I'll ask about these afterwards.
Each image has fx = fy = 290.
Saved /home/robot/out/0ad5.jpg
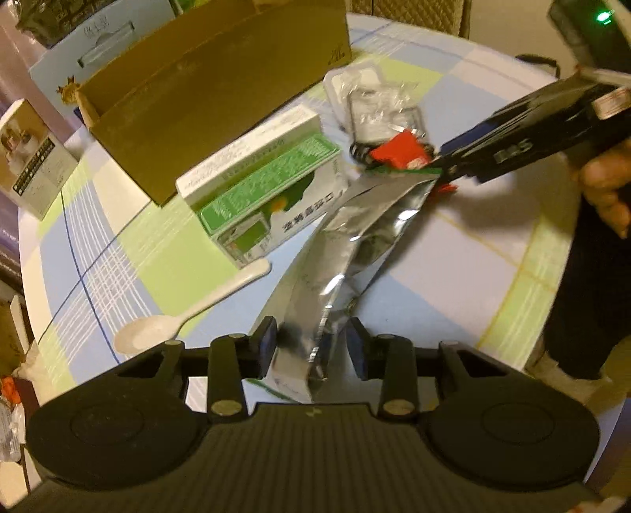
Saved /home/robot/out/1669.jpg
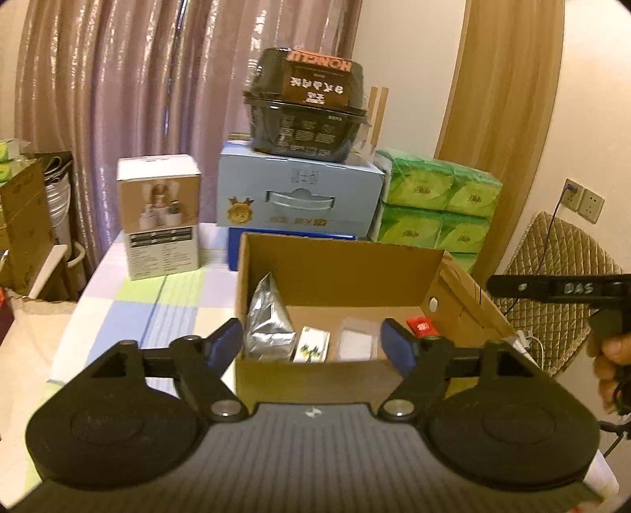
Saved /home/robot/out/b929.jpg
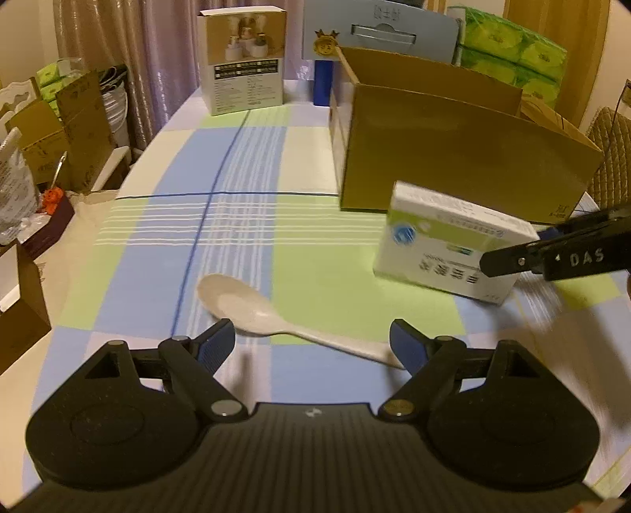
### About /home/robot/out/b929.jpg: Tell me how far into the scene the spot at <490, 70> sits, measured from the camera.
39.1 cm

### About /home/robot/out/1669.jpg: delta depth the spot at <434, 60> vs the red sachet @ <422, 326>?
18.0 cm

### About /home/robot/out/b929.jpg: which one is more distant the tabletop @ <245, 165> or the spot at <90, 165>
the spot at <90, 165>

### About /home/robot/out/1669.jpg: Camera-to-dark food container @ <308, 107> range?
38.4 cm

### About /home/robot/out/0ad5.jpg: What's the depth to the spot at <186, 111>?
23.8 cm

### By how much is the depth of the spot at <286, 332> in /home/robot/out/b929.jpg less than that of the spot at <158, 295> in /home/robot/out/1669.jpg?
22.9 cm

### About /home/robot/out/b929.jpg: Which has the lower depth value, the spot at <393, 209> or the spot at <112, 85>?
the spot at <393, 209>

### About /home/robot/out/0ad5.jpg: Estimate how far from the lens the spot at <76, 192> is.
34.9 cm

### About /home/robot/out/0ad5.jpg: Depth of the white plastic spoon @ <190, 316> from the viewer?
22.2 cm

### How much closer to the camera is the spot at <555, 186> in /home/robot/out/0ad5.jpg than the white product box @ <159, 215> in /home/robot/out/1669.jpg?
18.2 cm

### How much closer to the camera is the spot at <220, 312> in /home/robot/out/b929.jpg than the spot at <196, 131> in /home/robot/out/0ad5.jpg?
7.7 cm

